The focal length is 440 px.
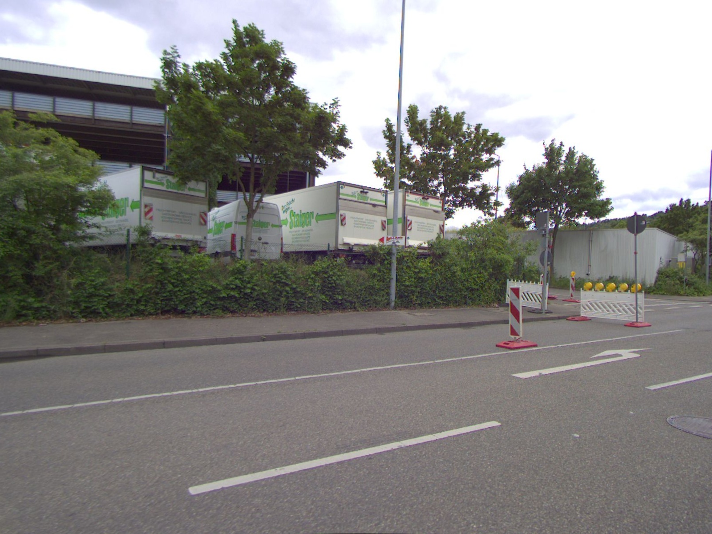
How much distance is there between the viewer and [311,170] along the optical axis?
1360 cm

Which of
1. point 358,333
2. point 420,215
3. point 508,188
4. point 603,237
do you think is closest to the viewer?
point 358,333

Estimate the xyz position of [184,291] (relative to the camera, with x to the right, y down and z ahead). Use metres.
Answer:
(-4.56, 0.64, 11.79)

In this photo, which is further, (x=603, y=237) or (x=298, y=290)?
(x=603, y=237)

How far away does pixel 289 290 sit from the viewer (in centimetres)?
1325

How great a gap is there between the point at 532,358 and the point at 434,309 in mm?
6766

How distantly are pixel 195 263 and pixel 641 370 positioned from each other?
33.6 feet

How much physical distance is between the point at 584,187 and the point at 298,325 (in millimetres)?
29911

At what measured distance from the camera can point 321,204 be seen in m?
17.2

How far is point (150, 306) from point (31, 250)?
3018 millimetres

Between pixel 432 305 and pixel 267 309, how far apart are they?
610 centimetres

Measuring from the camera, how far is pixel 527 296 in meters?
17.1

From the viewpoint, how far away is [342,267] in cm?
1421

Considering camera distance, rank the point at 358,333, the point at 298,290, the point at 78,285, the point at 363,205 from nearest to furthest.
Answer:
the point at 358,333, the point at 78,285, the point at 298,290, the point at 363,205

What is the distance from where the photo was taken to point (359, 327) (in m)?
11.0

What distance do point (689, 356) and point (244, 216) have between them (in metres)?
13.2

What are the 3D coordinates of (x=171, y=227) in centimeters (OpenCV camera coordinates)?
(-589, -123, 1418)

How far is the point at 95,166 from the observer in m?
11.4

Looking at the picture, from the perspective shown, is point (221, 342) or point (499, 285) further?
point (499, 285)

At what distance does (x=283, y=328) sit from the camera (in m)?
9.99

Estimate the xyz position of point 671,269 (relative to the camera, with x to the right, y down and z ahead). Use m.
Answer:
(24.24, 0.21, 33.15)

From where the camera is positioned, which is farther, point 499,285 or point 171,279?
point 499,285

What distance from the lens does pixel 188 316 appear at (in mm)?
10761
